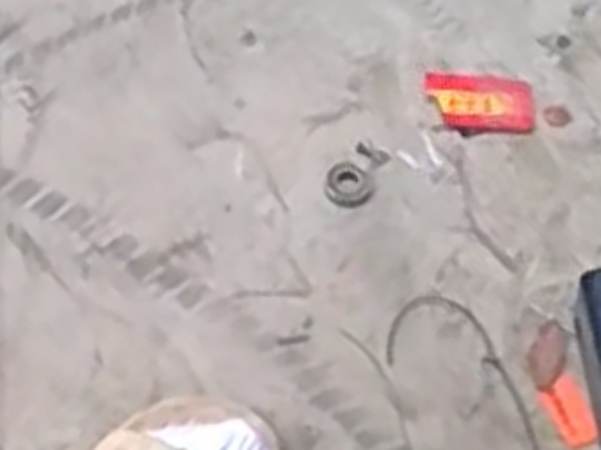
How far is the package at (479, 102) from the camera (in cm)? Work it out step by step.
Endpoints: (425, 93), (534, 99)
Actual size ≈ 8.5 cm
Size in pixels = √((534 - 425)² + (99 - 93)²) = 109 px
Focal length ≈ 1340 px
Distance = focal length × actual size / size in pixels = 1340 × 8.5 / 109 = 104.5 cm
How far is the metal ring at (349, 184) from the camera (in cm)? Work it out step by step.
Endpoints: (323, 184), (375, 184)
Actual size ≈ 3.8 cm
Size in pixels = 375 - 323 = 52 px
Distance = focal length × actual size / size in pixels = 1340 × 3.8 / 52 = 97.9 cm
